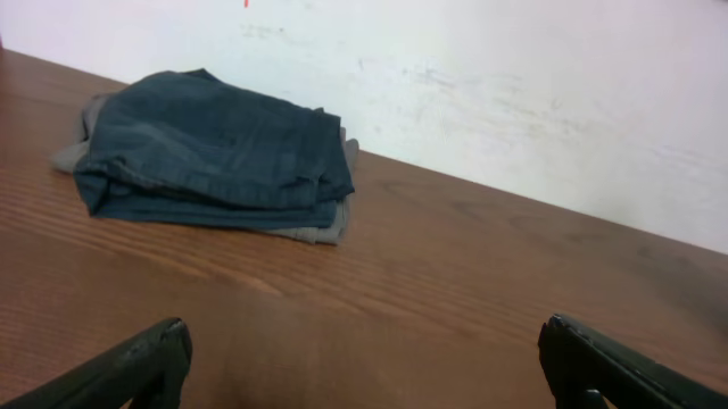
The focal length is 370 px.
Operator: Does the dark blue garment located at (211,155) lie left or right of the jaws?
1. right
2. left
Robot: 2
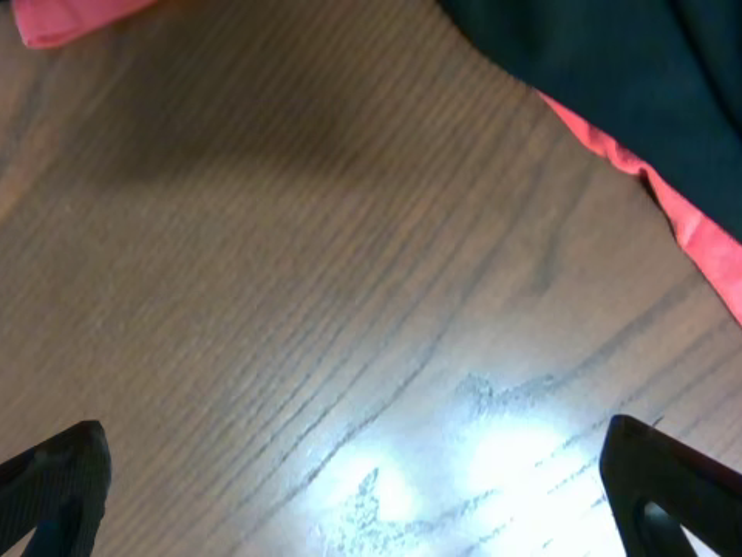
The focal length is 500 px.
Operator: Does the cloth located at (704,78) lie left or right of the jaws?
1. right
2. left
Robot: 1
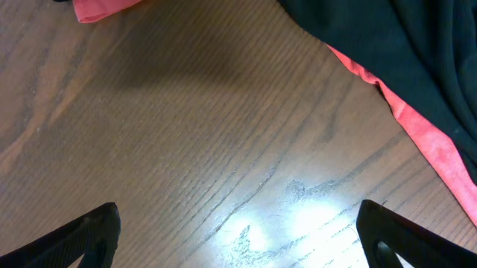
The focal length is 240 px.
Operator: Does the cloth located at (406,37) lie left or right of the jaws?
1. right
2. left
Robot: 1
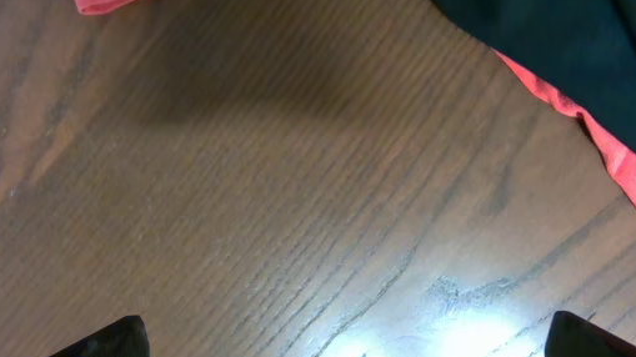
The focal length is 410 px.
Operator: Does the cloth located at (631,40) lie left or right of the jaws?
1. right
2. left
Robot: 1
